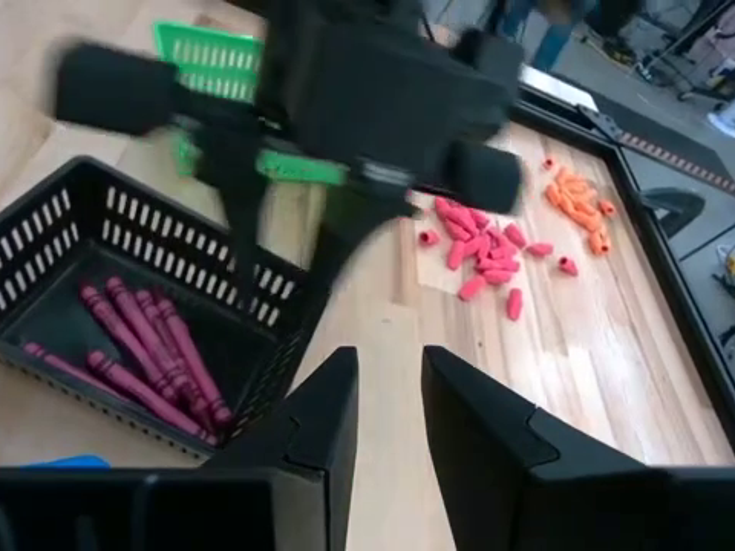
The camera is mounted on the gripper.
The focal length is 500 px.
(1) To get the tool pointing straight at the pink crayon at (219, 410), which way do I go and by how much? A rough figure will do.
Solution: left: 0.08m, down: 0.10m
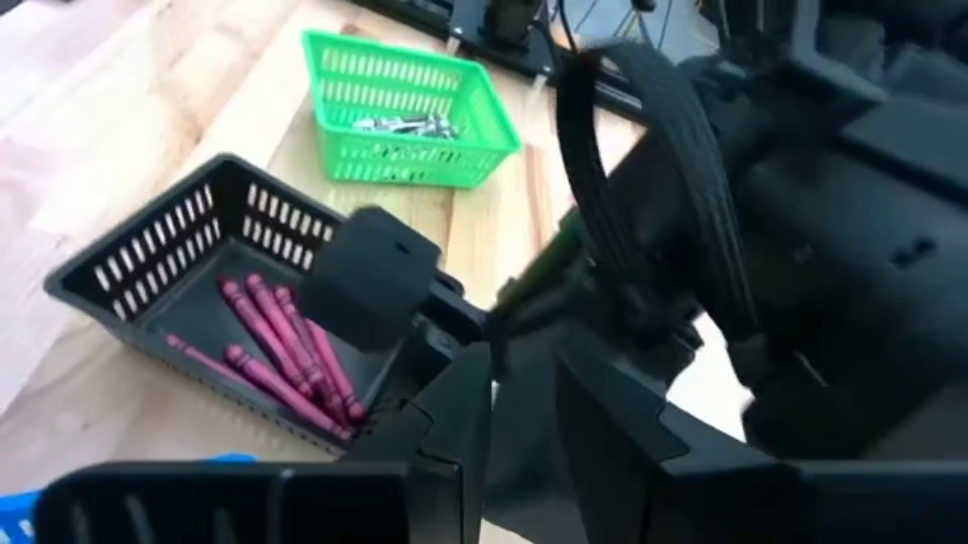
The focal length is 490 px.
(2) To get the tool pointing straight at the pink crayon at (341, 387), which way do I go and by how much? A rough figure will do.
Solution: left: 0.09m, down: 0.09m
